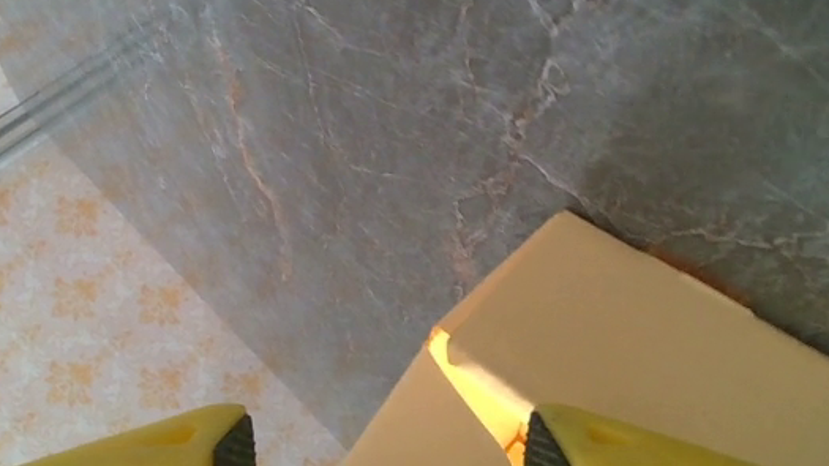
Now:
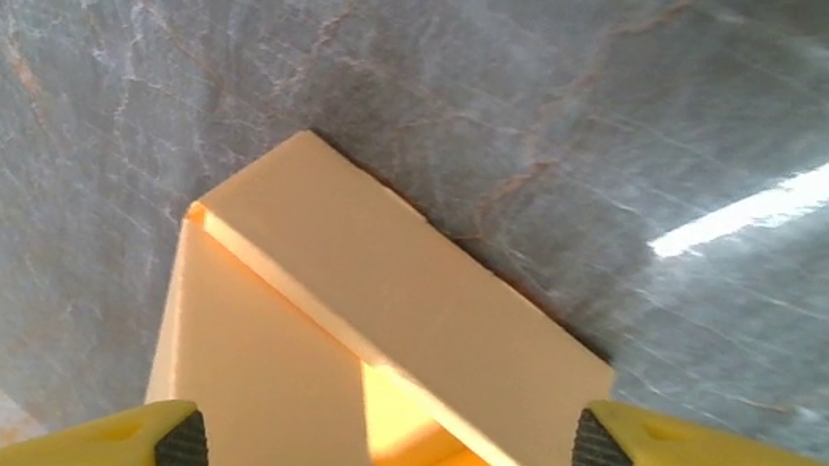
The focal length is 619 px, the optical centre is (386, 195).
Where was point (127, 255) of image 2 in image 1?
hidden
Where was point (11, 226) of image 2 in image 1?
[343, 311]
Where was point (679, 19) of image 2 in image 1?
out of view
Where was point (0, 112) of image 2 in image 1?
[395, 264]
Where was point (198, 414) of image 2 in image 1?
on the gripper
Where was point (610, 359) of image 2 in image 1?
out of view
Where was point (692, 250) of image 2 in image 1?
out of view
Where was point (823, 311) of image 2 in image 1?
out of view
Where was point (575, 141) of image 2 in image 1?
out of view
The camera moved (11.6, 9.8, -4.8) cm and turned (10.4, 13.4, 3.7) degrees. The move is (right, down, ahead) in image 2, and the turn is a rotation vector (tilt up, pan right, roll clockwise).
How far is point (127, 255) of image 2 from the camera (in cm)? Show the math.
Match in image 1: hidden, so can't triangulate
Depth ≈ 27.1 cm
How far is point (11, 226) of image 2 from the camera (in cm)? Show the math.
Match in image 1: (343, 311)
Lens distortion: small
With the camera's turn undone = (343, 311) rotated by (-10.4, -13.4, -3.7) degrees = (198, 449)
Disparity in y = 449 - 226 = 223 px
Pixels from centre = 449 - 195 = 254 px
Depth = (focal length × move down - pixels from centre × move ahead) / disparity = (619 × 9.8 - 254 × (-4.8)) / 223 = (6066.2 - (-1219.2)) / 223 = 7285.4 / 223 = 32.7 cm
